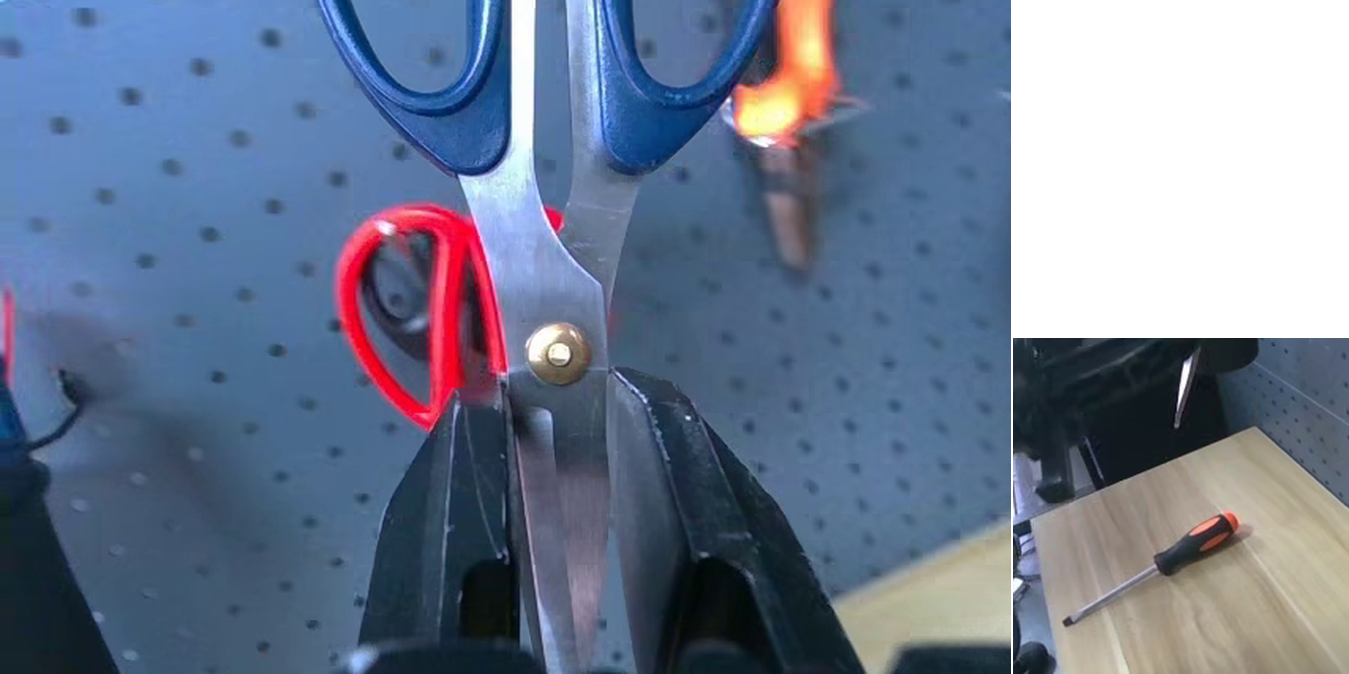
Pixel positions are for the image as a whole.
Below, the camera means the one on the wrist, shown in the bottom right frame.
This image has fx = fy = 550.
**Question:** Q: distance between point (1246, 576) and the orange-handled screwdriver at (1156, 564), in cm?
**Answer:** around 8.2 cm

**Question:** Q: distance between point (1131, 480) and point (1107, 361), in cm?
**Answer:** around 42.5 cm

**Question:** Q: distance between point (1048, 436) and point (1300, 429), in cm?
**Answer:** around 35.8 cm

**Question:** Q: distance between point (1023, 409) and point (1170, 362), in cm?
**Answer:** around 6.3 cm

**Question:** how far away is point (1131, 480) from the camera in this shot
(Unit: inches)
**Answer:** around 25.4 in

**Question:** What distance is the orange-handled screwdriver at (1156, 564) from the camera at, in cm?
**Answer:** around 49.7 cm

